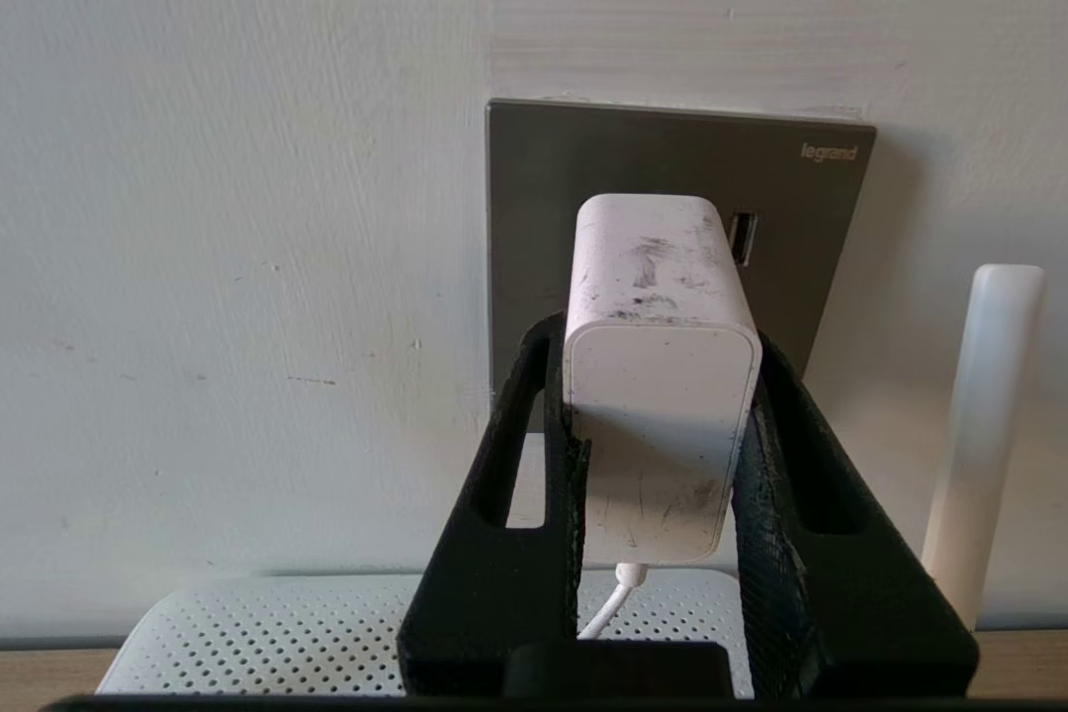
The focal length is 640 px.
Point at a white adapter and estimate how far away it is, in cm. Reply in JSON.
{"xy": [663, 347], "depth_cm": 9.6}
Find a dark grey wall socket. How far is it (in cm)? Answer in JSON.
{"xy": [776, 169], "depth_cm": 14.5}
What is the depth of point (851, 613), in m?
0.069
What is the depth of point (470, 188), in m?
0.154
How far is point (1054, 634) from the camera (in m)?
0.276
